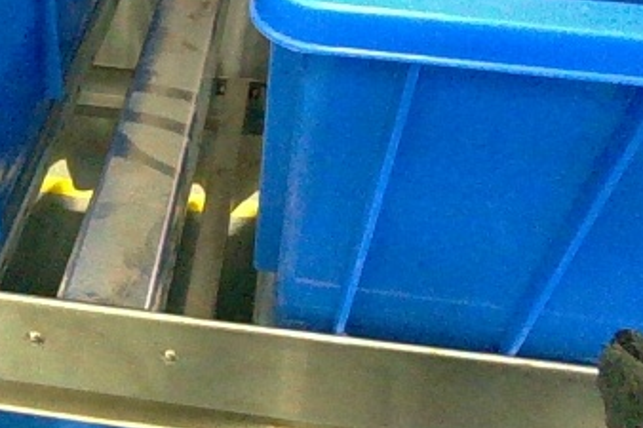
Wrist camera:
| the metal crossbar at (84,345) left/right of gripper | Left. |
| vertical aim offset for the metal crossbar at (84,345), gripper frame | Down 0.13m. |
